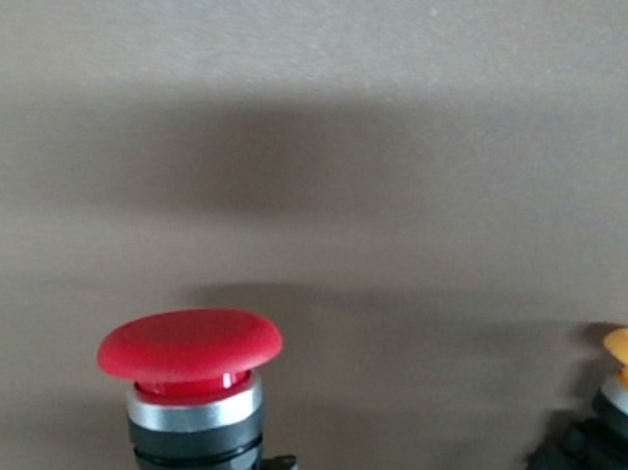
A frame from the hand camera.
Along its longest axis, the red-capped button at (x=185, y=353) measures 1.5 in.
